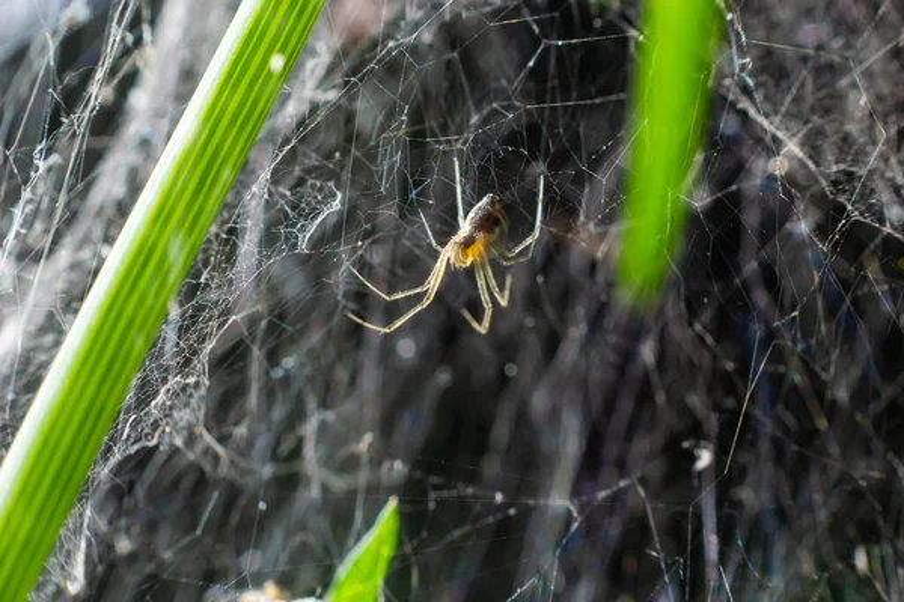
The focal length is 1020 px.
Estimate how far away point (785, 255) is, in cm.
6.5
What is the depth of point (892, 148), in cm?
6.5
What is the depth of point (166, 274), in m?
0.038
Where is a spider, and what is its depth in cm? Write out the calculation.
Pixel: (466, 255)
Opposite edges: (375, 330), (541, 197)
Size in the image = √((541 − 375)² + (330 − 197)²) = 213 px
Physical size ≈ 1.4 cm
Distance from the camera = focal length × physical size ÷ size in the image = 1020 × 1.4 ÷ 213 = 6.7 cm
